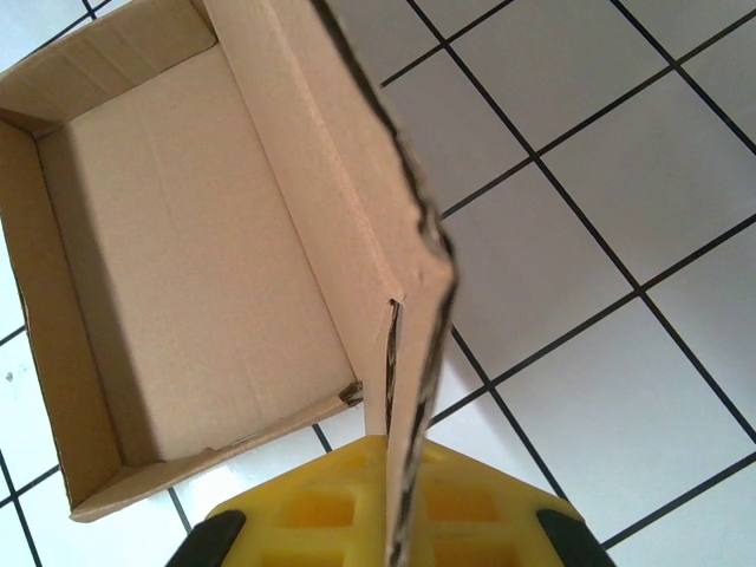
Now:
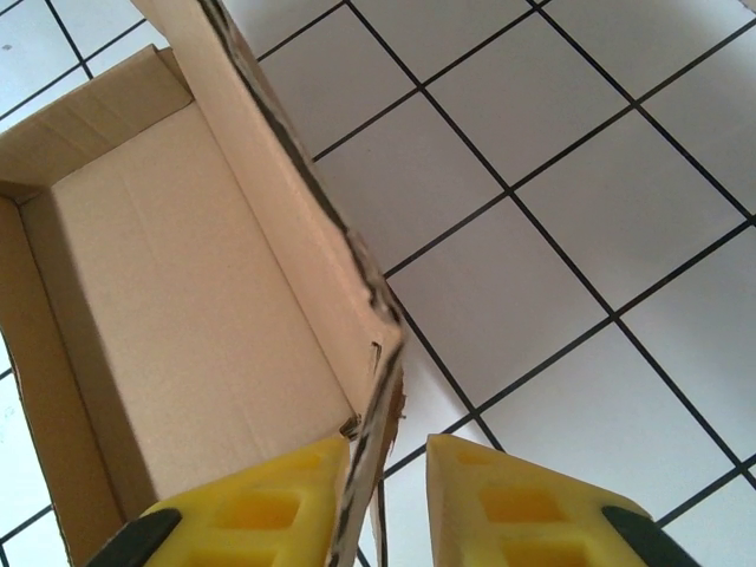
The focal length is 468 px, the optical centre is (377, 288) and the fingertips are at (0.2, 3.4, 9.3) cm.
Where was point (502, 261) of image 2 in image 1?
[524, 230]
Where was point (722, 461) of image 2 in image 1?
[744, 443]
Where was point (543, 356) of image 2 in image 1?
[562, 330]
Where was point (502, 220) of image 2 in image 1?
[526, 187]
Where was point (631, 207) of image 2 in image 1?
[664, 175]
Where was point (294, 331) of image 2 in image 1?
[303, 290]
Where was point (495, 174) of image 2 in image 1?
[520, 138]
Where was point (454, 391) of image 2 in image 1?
[469, 363]
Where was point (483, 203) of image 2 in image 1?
[506, 169]
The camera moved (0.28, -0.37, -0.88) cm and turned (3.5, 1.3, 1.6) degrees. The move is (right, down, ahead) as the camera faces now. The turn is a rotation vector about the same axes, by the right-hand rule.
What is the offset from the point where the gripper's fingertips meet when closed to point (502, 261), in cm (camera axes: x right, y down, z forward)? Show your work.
Same point in image 1: (524, 230)
Lens distortion: small
Without the rotation = (524, 230) rotated by (-3.5, -1.3, -1.6) degrees = (510, 255)
Parallax in x = 510 - 502 = 8 px, too small to triangulate
Depth by eye ≈ 29.1 cm
Right of the camera = (x - centre x) * depth / focal length = (502 - 377) * 29.1 / 468 = 7.8 cm
Down from the camera = (y - centre y) * depth / focal length = (261 - 288) * 29.1 / 468 = -1.7 cm
From the fingertips = (right, down, depth) - fingertips = (7.8, -1.7, 29.1) - (0.2, 3.4, 9.3) = (7.6, -5.1, 19.8) cm
Between the fingers? no
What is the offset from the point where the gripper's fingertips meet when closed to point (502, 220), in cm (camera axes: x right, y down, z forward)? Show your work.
Same point in image 1: (526, 187)
Lens distortion: small
Without the rotation = (526, 187) rotated by (-3.5, -1.3, -1.6) degrees = (510, 213)
Parallax in x = 510 - 502 = 8 px, too small to triangulate
Depth by eye ≈ 29.7 cm
Right of the camera = (x - centre x) * depth / focal length = (502 - 377) * 29.7 / 468 = 7.9 cm
Down from the camera = (y - centre y) * depth / focal length = (220 - 288) * 29.7 / 468 = -4.3 cm
From the fingertips = (right, down, depth) - fingertips = (7.9, -4.3, 29.7) - (0.2, 3.4, 9.3) = (7.7, -7.7, 20.4) cm
Between the fingers? no
